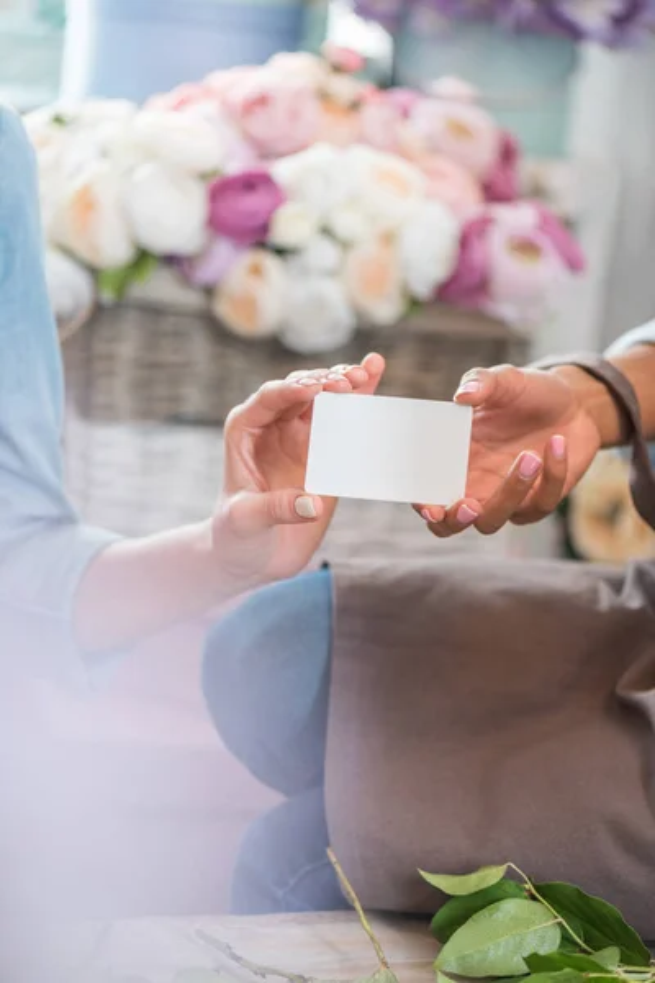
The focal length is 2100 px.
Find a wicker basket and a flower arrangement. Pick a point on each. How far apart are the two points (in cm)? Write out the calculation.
Wicker basket: at (192, 394), depth ≈ 203.1 cm
Flower arrangement: at (302, 202), depth ≈ 192.2 cm
Offset in the image plane ≈ 20.2 cm
Depth offset = 203.1 - 192.2 = 10.9 cm
Distance = √(offset in the image plane² + depth offset²) = √(20.2² + 10.9²) = 23.0 cm
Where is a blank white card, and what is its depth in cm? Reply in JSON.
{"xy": [388, 449], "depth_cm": 107.0}
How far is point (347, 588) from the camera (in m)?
1.256
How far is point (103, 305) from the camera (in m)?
1.997
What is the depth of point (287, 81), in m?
1.982
